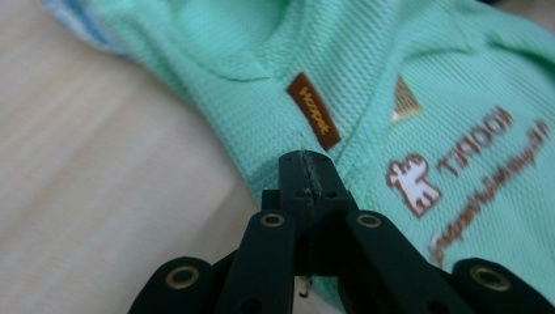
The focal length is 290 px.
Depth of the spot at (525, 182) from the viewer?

around 12.4cm

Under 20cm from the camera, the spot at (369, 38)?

yes

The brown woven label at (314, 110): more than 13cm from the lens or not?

no

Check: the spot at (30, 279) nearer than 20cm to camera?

yes

